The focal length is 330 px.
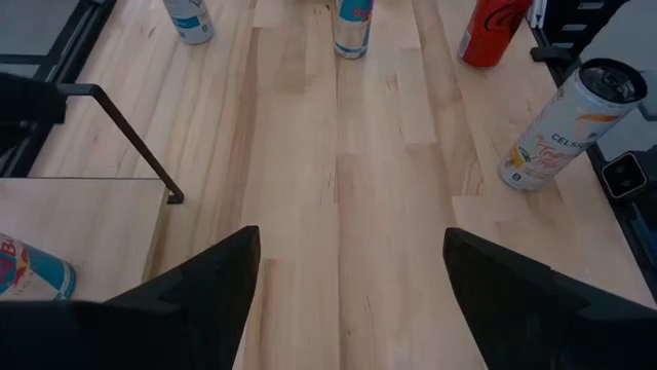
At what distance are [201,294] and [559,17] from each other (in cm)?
84.9

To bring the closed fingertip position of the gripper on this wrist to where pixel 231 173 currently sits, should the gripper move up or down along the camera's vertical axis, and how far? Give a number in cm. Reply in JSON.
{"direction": "up", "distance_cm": 3.8}

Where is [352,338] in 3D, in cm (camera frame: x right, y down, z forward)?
(2.2, 14.9, 32.9)

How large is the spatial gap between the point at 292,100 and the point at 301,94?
0.71 inches

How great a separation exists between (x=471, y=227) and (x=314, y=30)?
0.400 meters

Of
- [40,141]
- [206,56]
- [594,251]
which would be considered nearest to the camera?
[594,251]

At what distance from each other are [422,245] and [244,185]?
8.78 inches

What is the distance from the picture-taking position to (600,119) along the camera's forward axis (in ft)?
0.938

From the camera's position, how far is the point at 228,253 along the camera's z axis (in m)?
0.081

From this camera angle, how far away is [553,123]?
31.9 cm

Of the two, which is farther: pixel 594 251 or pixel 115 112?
pixel 594 251

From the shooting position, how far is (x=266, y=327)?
1.091 feet

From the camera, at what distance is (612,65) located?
0.289 meters

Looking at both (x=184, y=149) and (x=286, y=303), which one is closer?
(x=286, y=303)

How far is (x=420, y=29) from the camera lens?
564mm

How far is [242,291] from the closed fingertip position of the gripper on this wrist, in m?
0.041

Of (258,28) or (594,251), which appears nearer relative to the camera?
(594,251)

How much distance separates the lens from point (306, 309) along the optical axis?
1.121ft

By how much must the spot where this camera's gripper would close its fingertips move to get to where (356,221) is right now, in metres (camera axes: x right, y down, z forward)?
(0.020, 0.020, 0.280)

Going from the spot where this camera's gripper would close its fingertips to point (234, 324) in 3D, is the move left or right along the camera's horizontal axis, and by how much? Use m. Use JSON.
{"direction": "left", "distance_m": 0.034}

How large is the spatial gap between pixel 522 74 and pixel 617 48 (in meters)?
0.355

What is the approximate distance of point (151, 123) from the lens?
17.85 inches

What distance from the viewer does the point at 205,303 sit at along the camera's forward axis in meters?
0.065

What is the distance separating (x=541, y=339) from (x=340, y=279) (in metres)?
0.300

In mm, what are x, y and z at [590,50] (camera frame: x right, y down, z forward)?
(583, -308, 736)

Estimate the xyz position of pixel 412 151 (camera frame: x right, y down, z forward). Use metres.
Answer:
(0.108, -0.049, 0.439)

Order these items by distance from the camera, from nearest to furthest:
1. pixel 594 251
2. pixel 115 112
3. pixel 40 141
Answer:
pixel 115 112
pixel 594 251
pixel 40 141
